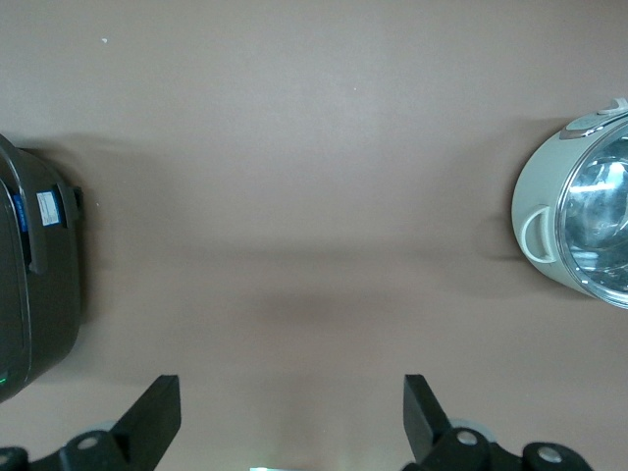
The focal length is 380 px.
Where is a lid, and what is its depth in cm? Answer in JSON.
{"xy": [592, 231], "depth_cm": 55.5}
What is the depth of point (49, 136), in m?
0.586
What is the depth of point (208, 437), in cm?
67.9
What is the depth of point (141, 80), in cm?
56.6
